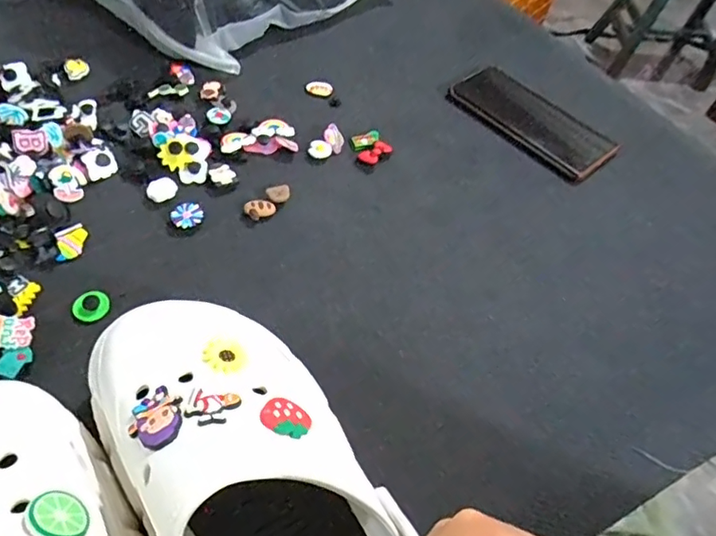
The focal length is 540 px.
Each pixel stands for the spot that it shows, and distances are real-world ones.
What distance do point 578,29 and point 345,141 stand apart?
2081 mm

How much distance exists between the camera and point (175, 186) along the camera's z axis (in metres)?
0.433

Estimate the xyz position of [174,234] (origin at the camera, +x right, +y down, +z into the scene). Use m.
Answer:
(-0.144, -0.027, 0.410)

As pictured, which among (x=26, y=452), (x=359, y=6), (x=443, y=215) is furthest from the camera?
(x=359, y=6)

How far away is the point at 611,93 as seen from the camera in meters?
0.617

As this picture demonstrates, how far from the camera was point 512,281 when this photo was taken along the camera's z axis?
1.439 feet

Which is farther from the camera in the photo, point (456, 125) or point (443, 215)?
point (456, 125)

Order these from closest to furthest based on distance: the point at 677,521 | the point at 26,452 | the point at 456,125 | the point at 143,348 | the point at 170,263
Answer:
the point at 26,452, the point at 143,348, the point at 170,263, the point at 456,125, the point at 677,521

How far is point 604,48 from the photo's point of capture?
2276 mm

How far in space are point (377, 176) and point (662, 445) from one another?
0.293 meters

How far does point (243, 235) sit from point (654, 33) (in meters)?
2.090

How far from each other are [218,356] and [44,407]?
0.314 feet

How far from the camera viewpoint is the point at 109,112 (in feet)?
1.589

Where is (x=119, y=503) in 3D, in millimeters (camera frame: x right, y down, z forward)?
(-117, 116, 255)

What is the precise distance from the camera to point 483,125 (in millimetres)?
536

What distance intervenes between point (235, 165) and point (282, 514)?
0.299 m

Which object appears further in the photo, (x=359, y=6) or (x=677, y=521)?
(x=677, y=521)

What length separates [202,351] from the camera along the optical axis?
27.3 cm

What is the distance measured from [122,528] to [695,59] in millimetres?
2542

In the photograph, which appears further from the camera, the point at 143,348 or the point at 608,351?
the point at 608,351

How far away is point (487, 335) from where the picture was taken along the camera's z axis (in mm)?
406

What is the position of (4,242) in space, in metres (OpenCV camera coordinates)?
(-0.261, -0.019, 0.378)

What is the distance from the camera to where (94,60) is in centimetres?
53.0
